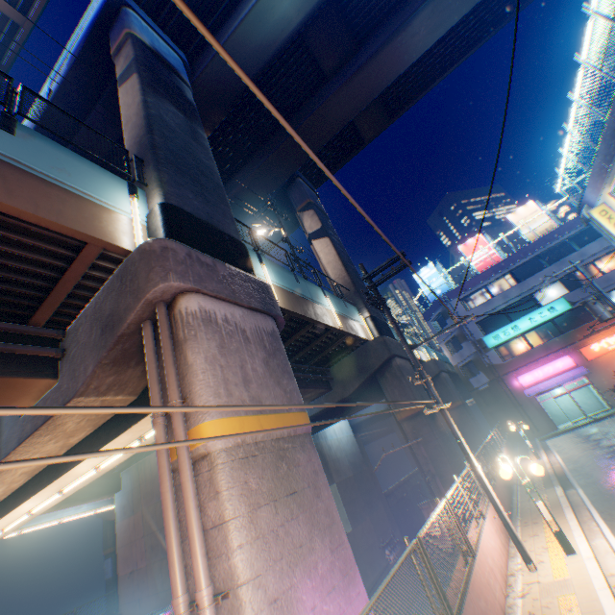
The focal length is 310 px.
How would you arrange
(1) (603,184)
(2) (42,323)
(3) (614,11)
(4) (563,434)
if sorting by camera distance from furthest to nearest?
1. (4) (563,434)
2. (1) (603,184)
3. (3) (614,11)
4. (2) (42,323)

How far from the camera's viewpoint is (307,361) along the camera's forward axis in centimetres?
1739

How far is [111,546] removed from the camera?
27.9 metres

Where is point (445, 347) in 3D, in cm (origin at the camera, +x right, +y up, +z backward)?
(1581, -457, -3525)

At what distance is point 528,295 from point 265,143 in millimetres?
28238

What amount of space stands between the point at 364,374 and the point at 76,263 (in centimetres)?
1472

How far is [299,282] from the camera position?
14.2 m

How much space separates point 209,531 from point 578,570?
812cm

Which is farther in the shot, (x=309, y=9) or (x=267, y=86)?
(x=267, y=86)

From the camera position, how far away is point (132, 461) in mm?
22688

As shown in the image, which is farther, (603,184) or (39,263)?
(603,184)

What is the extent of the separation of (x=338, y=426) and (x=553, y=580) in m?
21.7

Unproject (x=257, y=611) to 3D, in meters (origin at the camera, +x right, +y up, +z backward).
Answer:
(-0.69, -4.17, -4.22)

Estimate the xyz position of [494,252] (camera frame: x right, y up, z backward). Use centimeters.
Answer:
(2000, 591, -3291)

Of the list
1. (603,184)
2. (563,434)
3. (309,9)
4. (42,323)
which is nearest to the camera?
(42,323)

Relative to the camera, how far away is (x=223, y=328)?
684cm

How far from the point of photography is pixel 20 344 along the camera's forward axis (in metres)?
7.04

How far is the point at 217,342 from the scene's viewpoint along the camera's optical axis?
6.43 metres

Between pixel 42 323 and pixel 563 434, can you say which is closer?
pixel 42 323

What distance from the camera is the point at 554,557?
7.65 metres

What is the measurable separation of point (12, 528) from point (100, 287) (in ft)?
43.9

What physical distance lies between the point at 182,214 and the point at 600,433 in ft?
88.6

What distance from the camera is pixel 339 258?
21.5 m
